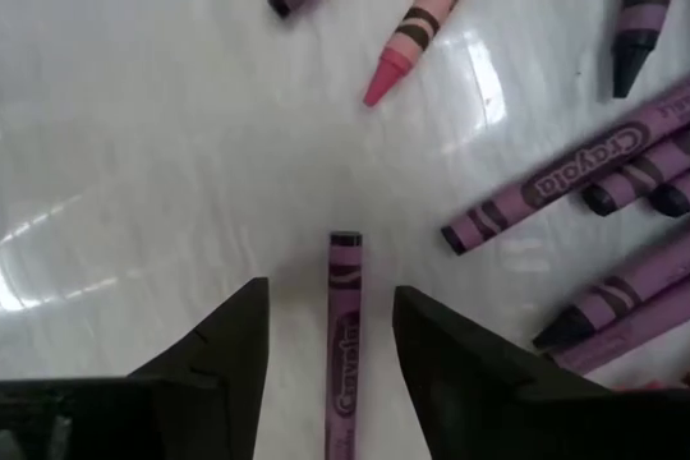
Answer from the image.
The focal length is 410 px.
If the photo were flipped vertically, which side would the purple crayon at (592, 160) be on, right or left?
Right.
If the image were rotated by two quarter turns, would the purple crayon at (592, 160) sit on the left or right?
Left.
